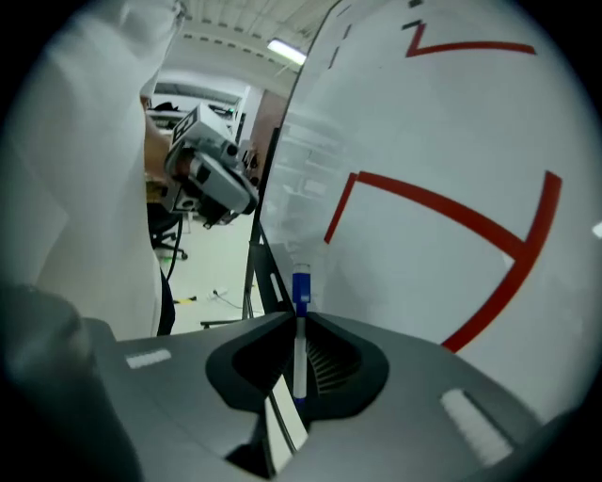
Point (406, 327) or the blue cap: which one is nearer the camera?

point (406, 327)

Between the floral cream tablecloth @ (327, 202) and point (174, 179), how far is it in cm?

not in view

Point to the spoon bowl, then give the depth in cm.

no spoon bowl in view

